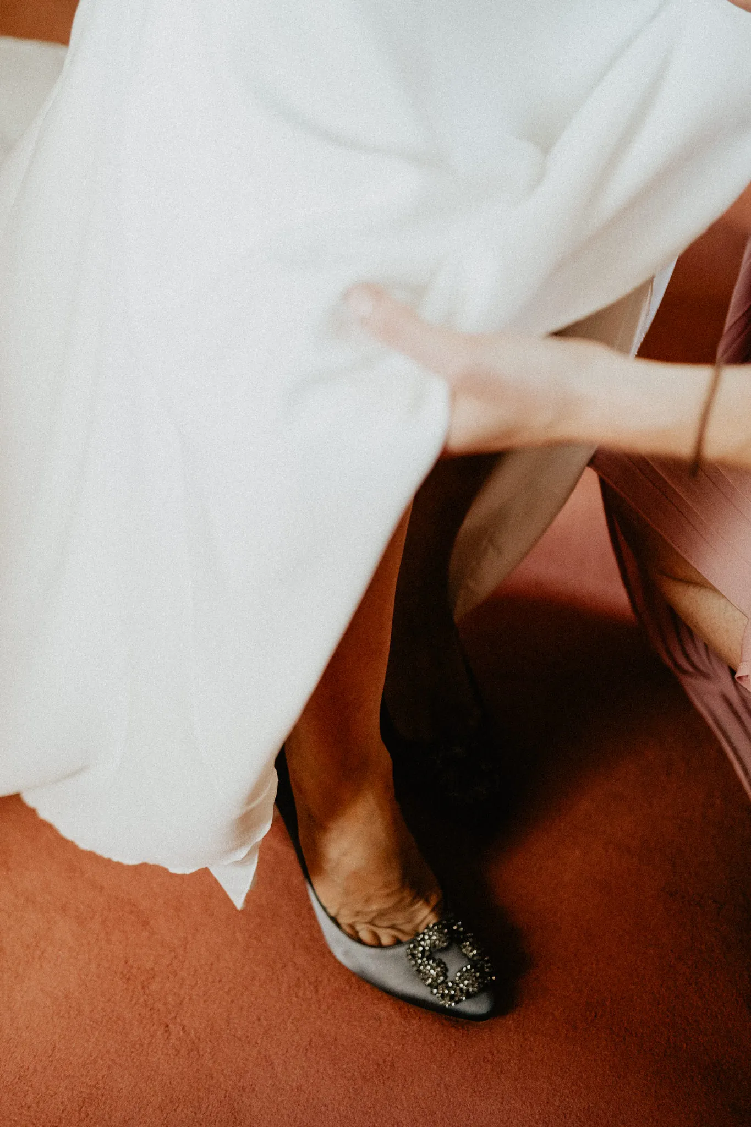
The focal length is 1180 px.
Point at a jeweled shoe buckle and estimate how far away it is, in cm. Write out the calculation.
Pixel: (439, 969)
Opposite edges: (425, 930), (475, 994)
Size in pixels = sqrt((475 - 425)^2 + (994 - 930)^2) = 81 px
Physical size: about 4.8 cm
Depth = focal length * physical size / size in pixels = 1180 * 4.8 / 81 = 69.9 cm
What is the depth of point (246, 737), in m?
0.521
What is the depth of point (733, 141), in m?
0.509
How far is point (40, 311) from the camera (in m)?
0.565
